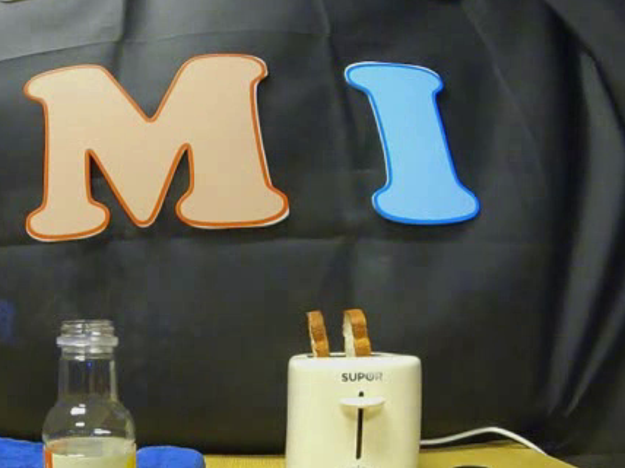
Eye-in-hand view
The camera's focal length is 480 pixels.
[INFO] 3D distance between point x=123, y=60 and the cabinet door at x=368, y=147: Not in this picture
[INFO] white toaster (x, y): x=354, y=432
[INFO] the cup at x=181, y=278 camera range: Not found
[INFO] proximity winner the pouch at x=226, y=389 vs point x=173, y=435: No pouch in view
